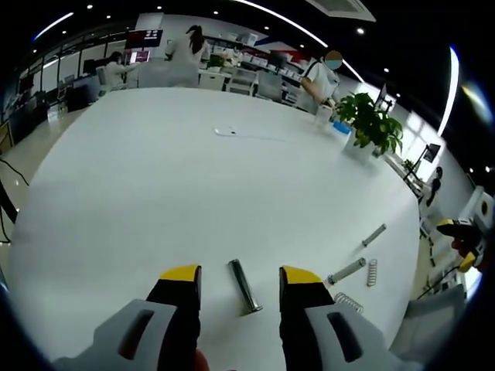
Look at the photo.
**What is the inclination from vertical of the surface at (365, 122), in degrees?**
around 4°

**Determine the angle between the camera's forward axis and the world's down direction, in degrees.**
around 52°

